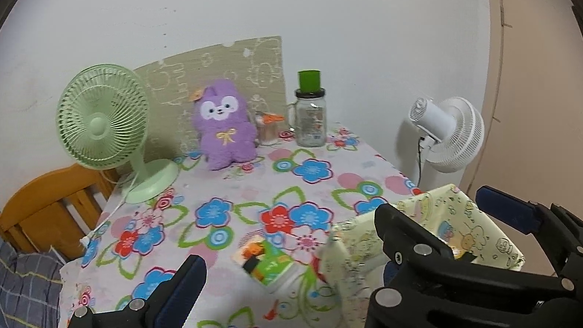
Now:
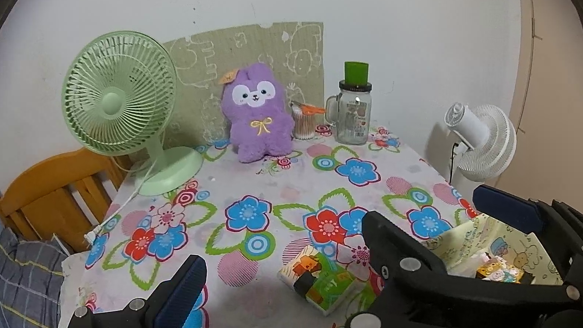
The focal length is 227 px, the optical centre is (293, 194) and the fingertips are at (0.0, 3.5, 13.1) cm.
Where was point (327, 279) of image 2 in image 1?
[268, 260]
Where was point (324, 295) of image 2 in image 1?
[265, 273]
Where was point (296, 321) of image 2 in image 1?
[245, 297]
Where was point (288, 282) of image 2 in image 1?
[240, 265]
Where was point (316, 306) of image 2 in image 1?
[261, 285]
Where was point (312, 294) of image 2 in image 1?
[256, 274]
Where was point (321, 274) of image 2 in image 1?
[264, 257]
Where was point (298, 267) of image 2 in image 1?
[246, 252]
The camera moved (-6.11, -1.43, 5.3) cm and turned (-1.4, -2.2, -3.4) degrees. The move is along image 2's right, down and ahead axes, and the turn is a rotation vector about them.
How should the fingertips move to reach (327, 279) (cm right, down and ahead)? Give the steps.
In image 1: (268, 260)
Lens distortion: small
Corrected for the turn = (268, 260) rotated by (1.4, 2.2, 3.4) degrees = (273, 252)
Disparity in x = 273 - 327 = -54 px
Pixels from centre = 273 - 293 = -20 px
Depth = (focal length × move right - pixels from centre × move ahead) / disparity = (227 × (-6.11) - (-20) × 5.3) / (-54) = (-1386.97 - (-106)) / (-54) = -1280.97 / (-54) = 23.7 cm
Right of the camera ≈ 3.8 cm
Down from the camera ≈ 9.4 cm
Offset = (right, down, depth) - fingertips = (3.8, 9.4, 23.7) - (0.0, 3.5, 13.1) = (3.8, 5.9, 10.6) cm
Would closing now pinch that exact spot? no
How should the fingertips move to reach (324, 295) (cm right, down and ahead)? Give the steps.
In image 1: (265, 273)
Lens distortion: too large to triangulate
Estimated depth ≈ 21.5 cm
Right of the camera ≈ 3.2 cm
Down from the camera ≈ 10.4 cm
Offset = (right, down, depth) - fingertips = (3.2, 10.4, 21.5) - (0.0, 3.5, 13.1) = (3.2, 6.9, 8.4) cm
Would closing now pinch that exact spot? no
